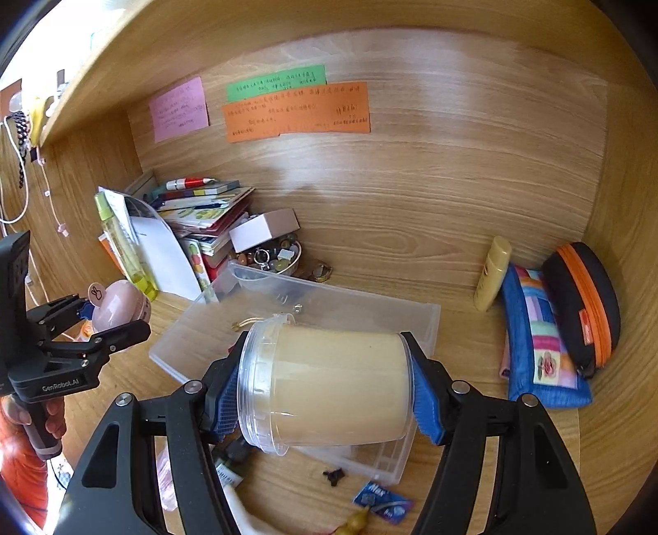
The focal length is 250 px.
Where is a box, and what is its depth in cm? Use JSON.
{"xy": [263, 227], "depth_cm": 31.1}
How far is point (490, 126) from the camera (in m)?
0.203
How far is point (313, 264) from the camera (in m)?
0.401
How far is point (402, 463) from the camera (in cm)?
12.3
